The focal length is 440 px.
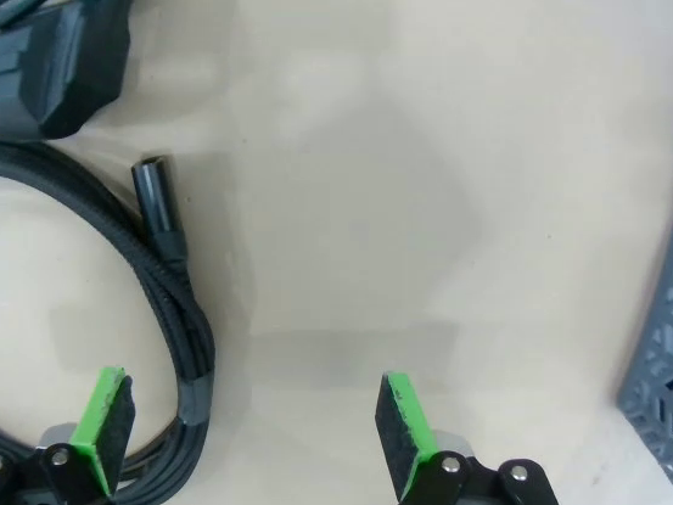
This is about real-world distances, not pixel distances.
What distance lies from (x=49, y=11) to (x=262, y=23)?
6.4 cm

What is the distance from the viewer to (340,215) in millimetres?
146

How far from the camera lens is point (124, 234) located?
0.126m

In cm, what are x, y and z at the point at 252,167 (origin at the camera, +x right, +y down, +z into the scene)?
(-2.7, -2.7, 13.7)

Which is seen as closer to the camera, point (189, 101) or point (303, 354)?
point (189, 101)

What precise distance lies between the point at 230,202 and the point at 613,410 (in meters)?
0.220

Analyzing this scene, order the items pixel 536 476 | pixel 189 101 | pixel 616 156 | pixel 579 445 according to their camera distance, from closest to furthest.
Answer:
pixel 536 476 → pixel 189 101 → pixel 616 156 → pixel 579 445

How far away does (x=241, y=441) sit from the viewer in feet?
0.561

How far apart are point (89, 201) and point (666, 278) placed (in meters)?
0.240

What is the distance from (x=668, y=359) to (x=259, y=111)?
0.205 meters

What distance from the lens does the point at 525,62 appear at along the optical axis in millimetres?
136

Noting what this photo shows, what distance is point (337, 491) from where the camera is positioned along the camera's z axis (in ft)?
0.614

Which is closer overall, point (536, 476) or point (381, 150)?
point (536, 476)

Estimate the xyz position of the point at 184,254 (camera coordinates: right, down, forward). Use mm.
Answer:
(-47, 1, 132)

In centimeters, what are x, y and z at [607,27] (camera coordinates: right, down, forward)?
(10.6, -8.8, 13.4)

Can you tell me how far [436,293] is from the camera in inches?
6.29

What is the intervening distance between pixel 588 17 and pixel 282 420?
0.199 metres

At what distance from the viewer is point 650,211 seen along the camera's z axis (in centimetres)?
16.2

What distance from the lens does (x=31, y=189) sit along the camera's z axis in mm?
128

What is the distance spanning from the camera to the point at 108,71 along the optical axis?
4.00 inches

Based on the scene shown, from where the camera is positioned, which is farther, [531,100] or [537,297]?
[537,297]

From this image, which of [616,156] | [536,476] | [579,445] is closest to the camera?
[536,476]

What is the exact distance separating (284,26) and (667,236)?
0.615 feet
